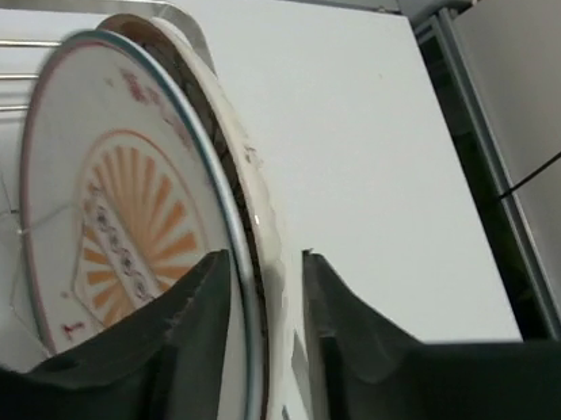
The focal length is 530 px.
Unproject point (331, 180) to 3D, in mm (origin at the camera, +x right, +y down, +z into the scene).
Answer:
(46, -26, 477)

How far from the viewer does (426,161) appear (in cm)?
56.9

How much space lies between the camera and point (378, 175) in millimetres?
517

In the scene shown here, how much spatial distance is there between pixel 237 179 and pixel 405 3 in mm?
707

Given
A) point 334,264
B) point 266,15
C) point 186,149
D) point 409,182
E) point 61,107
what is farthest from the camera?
point 409,182

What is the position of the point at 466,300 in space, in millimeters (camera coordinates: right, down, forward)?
(190, 92, 539)

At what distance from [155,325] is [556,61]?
76.0cm

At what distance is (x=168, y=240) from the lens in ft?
0.663

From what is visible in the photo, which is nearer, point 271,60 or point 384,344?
point 384,344

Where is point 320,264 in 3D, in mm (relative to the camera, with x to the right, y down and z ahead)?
(10, 13, 130)

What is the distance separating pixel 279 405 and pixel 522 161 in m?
0.699

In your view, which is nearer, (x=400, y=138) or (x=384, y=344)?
(x=384, y=344)

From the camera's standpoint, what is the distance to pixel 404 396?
3.8 cm

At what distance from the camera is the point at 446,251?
0.544 meters

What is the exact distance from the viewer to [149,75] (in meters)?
0.176

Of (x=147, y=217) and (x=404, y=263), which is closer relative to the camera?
(x=147, y=217)

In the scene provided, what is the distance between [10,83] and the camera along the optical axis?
13.38 inches

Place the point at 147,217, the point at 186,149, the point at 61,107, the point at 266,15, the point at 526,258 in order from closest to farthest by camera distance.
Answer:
the point at 186,149 < the point at 147,217 < the point at 61,107 < the point at 266,15 < the point at 526,258

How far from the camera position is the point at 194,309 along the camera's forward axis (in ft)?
0.331

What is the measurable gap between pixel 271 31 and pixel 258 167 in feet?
1.194

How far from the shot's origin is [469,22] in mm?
786

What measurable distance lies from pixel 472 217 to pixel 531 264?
23.7 centimetres

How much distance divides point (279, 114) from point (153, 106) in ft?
0.953
